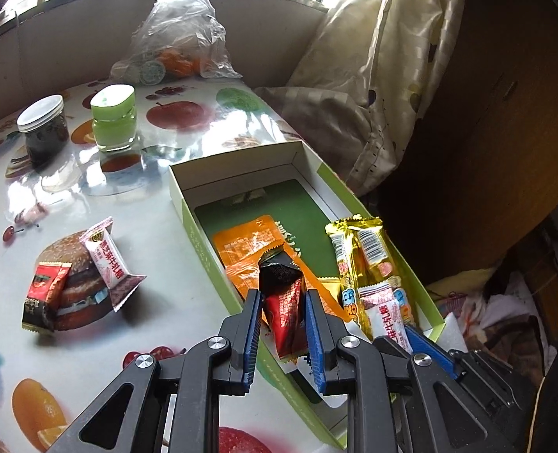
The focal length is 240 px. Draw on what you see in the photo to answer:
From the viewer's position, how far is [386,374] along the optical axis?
5.8 centimetres

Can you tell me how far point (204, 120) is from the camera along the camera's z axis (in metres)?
0.290

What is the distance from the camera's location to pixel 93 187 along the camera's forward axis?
18.2 centimetres

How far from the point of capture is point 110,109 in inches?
6.90

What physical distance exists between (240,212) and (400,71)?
54.1 centimetres

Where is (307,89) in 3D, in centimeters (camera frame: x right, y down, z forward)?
(7.2, -35.2, 53.8)

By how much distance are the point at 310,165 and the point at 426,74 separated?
0.475 m

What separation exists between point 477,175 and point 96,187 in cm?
92.4

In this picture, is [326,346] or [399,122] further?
[399,122]

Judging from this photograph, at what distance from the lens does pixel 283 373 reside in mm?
116

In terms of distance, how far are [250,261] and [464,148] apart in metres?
0.803

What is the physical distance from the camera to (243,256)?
18.2 cm

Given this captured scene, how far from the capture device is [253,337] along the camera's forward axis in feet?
0.272

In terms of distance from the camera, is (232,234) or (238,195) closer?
(232,234)

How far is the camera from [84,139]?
0.212 metres

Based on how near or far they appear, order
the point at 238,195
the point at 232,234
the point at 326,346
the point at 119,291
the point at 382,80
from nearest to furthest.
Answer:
the point at 326,346
the point at 119,291
the point at 232,234
the point at 238,195
the point at 382,80

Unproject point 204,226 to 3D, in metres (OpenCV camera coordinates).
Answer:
(-0.062, 0.000, 0.194)

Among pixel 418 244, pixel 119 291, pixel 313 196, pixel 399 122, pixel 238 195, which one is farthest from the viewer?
pixel 418 244

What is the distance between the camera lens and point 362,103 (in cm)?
52.6

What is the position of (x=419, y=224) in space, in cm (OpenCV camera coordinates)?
(53.7, -1.1, 80.5)

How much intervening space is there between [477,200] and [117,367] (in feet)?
3.067

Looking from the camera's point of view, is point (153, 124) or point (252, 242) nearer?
point (252, 242)

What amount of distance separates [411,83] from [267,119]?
1.328 ft
